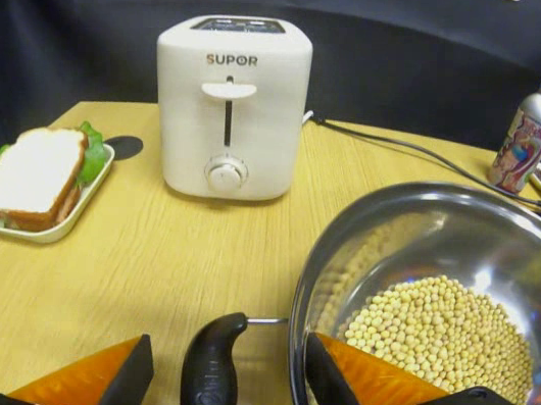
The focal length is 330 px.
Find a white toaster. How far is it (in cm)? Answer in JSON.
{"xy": [234, 59], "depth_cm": 20.4}
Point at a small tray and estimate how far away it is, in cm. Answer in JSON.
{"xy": [61, 228], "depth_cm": 22.9}
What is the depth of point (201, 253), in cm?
24.4
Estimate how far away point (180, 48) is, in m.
0.20
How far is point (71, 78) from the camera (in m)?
0.49
